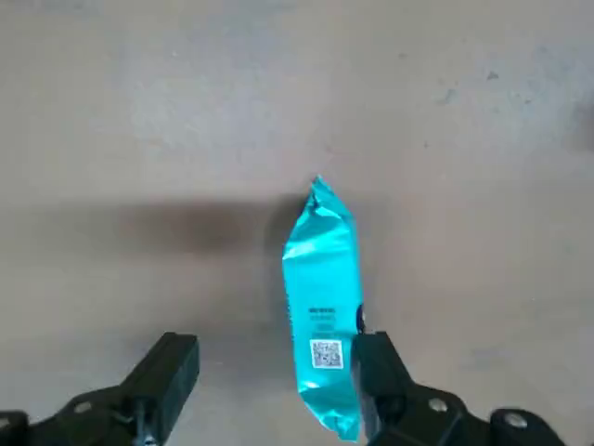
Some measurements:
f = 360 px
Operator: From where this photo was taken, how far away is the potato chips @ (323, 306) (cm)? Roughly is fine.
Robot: 17cm, roughly.
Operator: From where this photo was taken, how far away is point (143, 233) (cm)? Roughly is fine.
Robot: 19cm, roughly.
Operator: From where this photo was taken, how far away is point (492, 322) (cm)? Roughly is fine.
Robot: 25cm, roughly.
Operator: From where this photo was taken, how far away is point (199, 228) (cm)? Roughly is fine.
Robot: 19cm, roughly.
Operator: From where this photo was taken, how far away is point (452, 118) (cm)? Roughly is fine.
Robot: 22cm, roughly.
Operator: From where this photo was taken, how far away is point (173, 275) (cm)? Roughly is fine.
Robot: 19cm, roughly.
